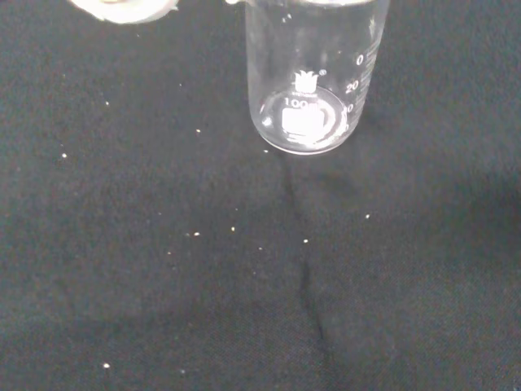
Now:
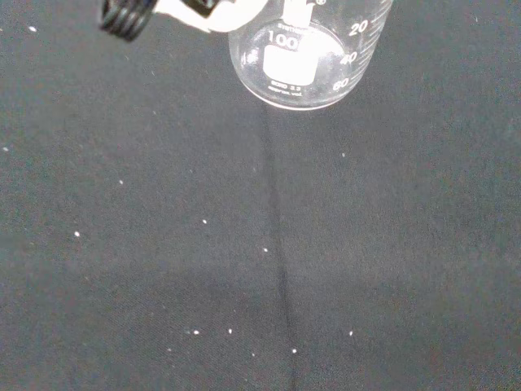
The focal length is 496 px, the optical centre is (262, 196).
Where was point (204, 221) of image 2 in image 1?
[198, 131]
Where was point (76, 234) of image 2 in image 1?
[65, 156]
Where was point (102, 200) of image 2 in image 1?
[90, 123]
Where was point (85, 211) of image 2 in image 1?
[72, 134]
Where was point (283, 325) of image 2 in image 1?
[292, 221]
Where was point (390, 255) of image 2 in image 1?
[404, 141]
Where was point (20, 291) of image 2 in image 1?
[12, 215]
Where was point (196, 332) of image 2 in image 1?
[199, 237]
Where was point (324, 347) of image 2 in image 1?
[339, 238]
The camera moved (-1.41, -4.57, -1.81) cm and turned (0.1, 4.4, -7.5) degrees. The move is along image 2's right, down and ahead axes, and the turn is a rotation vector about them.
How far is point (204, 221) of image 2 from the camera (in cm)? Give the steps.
Match in image 1: (198, 131)
Lens distortion: small
With the camera's turn undone = (198, 131) rotated by (-0.1, -4.4, 7.5) degrees = (168, 121)
Disparity in y = 121 - 221 = -100 px
Pixels from centre = 121 - 196 = -75 px
Depth = (focal length × move down - pixels from centre × move ahead) / disparity = (496 × (-4.57) - (-75) × (-1.81)) / (-100) = (-2266.72 - 135.75) / (-100) = -2402.47 / (-100) = 24.0 cm
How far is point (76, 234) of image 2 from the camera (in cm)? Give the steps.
Match in image 1: (65, 156)
Lens distortion: small
With the camera's turn undone = (65, 156) rotated by (-0.1, -4.4, 7.5) degrees = (27, 127)
Disparity in y = 127 - 234 = -107 px
Pixels from centre = 127 - 196 = -69 px
Depth = (focal length × move down - pixels from centre × move ahead) / disparity = (496 × (-4.57) - (-69) × (-1.81)) / (-107) = (-2266.72 - 124.89) / (-107) = -2391.61 / (-107) = 22.4 cm
